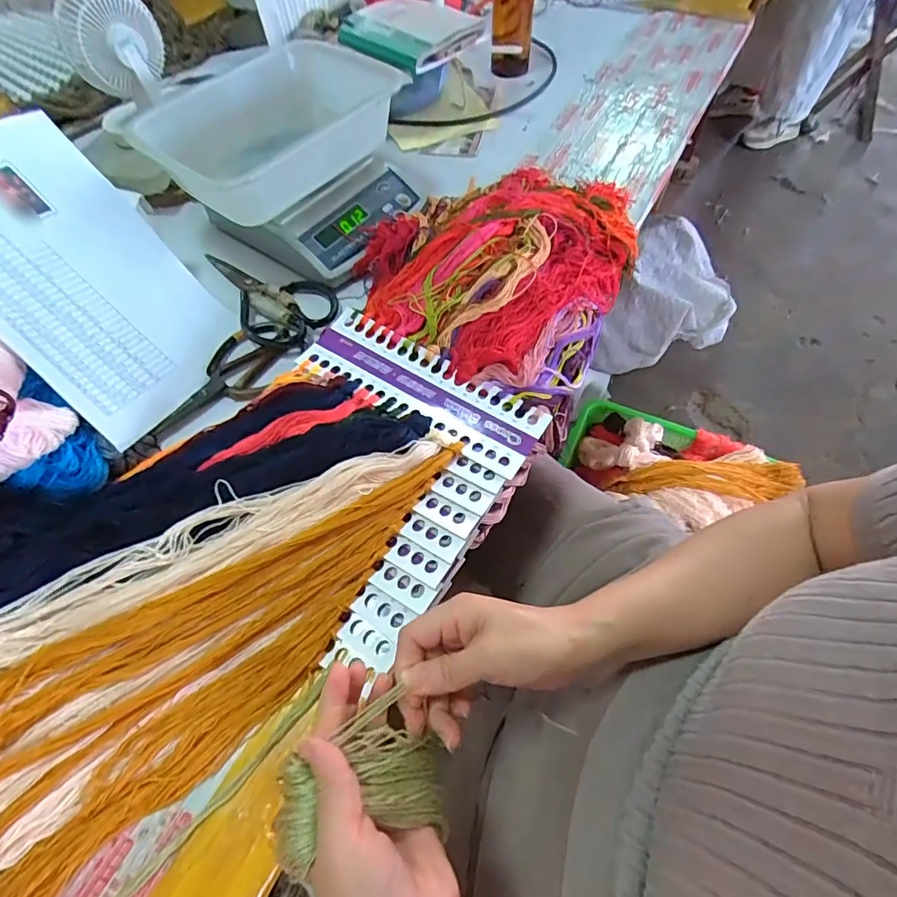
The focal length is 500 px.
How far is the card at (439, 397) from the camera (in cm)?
48.1
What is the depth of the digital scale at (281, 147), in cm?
60.8
